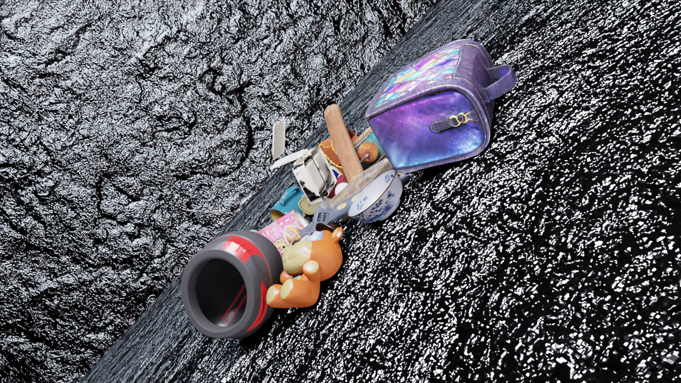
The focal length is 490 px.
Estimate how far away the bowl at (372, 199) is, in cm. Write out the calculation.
Edges: (350, 217), (398, 174)
True span ≈ 11.0 cm
Apparent span = √((398 − 350)² + (217 − 174)²) = 64 px
Distance from the camera = focal length × true span ÷ apparent span = 490 × 11.0 ÷ 64 = 84.2 cm
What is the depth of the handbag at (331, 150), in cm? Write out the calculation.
Edges: (323, 140), (344, 173)
True span ≈ 10.1 cm
Apparent span = √((344 − 323)² + (173 − 140)²) = 39 px
Distance from the camera = focal length × true span ÷ apparent span = 490 × 10.1 ÷ 39 = 126.9 cm
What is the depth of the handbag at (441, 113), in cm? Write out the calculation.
Edges: (379, 142), (512, 69)
True span ≈ 24.6 cm
Apparent span = √((512 − 379)² + (142 − 69)²) = 152 px
Distance from the camera = focal length × true span ÷ apparent span = 490 × 24.6 ÷ 152 = 79.3 cm
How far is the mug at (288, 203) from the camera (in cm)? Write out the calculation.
Edges: (299, 187), (272, 220)
True span ≈ 11.7 cm
Apparent span = √((299 − 272)² + (220 − 187)²) = 43 px
Distance from the camera = focal length × true span ÷ apparent span = 490 × 11.7 ÷ 43 = 133.3 cm
